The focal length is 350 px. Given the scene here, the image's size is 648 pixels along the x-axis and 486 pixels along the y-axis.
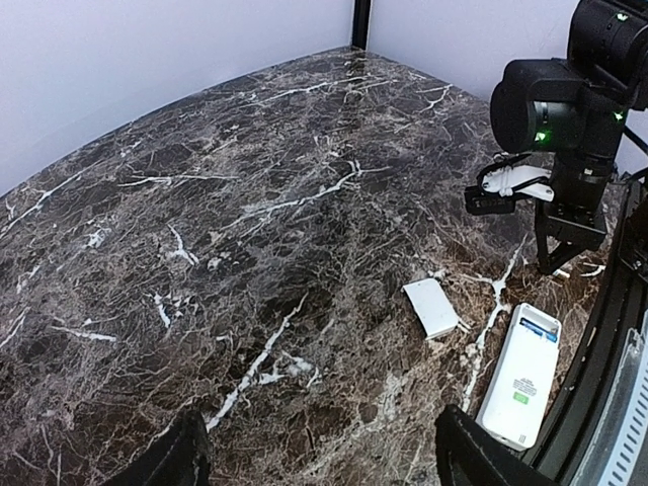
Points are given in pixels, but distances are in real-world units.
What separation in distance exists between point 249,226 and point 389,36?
0.703m

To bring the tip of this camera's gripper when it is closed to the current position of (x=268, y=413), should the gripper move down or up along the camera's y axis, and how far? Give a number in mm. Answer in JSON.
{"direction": "down", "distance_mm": 76}

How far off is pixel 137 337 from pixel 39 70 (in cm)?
45.9

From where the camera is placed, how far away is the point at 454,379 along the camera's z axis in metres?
0.263

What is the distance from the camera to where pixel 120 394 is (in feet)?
0.799

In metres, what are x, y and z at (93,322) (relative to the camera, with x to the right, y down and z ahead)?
(-0.216, 0.076, 0.285)

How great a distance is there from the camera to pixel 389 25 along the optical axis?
2.469ft

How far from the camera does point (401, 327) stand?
0.295 meters

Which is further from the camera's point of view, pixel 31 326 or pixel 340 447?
pixel 31 326

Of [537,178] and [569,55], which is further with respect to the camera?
[537,178]

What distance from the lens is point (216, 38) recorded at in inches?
22.58

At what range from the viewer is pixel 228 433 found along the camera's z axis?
232 millimetres

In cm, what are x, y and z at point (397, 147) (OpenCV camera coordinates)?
(11.7, -13.8, 47.3)

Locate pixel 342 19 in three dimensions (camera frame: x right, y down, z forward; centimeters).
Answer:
(7.0, -57.4, 75.9)

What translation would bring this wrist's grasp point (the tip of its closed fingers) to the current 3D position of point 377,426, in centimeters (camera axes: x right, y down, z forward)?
(4.5, 8.6, 14.6)

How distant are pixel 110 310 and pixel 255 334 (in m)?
0.149

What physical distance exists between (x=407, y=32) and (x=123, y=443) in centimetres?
92.9

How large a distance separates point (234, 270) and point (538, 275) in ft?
1.073

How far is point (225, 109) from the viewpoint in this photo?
539 mm

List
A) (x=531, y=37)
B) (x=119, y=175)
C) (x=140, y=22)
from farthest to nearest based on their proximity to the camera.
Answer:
(x=531, y=37) > (x=140, y=22) > (x=119, y=175)

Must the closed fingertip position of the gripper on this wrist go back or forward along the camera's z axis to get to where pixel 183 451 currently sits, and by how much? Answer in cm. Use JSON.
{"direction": "back", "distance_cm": 1.7}

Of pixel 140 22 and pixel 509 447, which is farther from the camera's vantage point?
pixel 140 22

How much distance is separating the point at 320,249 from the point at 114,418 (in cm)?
25.1

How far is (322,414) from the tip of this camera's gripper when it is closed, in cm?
17.1

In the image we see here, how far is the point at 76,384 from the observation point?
9.58 inches

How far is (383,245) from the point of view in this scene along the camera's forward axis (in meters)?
0.356

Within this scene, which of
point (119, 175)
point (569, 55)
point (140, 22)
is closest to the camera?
point (569, 55)
